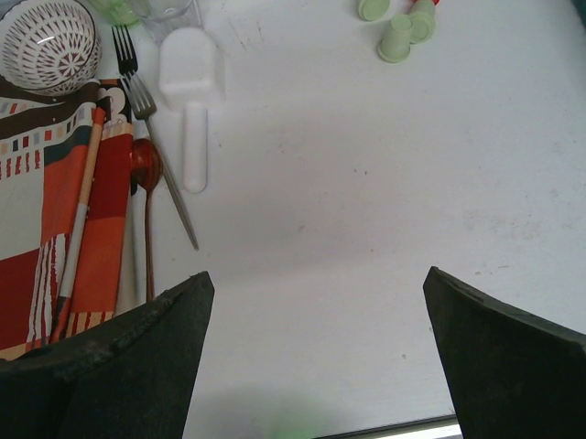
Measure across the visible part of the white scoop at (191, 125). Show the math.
Physical size ~ 18.1 cm
Opposite edges: (191, 27), (191, 191)
Apparent size = 191 - 27 = 164 px
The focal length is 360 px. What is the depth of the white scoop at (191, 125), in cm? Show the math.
Distance = focal length * physical size / apparent size = 360 * 18.1 / 164 = 39.7 cm
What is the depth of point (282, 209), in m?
0.38
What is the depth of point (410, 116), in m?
0.39
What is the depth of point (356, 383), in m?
0.33
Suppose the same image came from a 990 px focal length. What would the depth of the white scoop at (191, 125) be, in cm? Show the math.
Distance = focal length * physical size / apparent size = 990 * 18.1 / 164 = 109.3 cm
